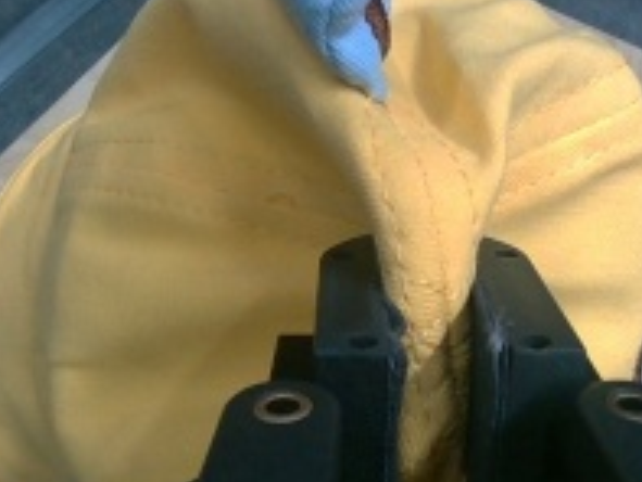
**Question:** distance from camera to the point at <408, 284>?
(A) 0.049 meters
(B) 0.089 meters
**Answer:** (B) 0.089 meters

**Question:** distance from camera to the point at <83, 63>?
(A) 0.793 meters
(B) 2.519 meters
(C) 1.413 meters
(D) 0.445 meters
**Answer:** (C) 1.413 meters

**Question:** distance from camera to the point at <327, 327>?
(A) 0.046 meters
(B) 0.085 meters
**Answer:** (B) 0.085 meters

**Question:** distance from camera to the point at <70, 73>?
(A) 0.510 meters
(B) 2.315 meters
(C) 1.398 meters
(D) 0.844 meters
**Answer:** (C) 1.398 meters

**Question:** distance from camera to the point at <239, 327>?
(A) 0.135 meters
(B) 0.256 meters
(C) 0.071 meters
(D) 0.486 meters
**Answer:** (A) 0.135 meters

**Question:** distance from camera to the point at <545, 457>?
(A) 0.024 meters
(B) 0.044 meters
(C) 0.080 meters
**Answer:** (C) 0.080 meters

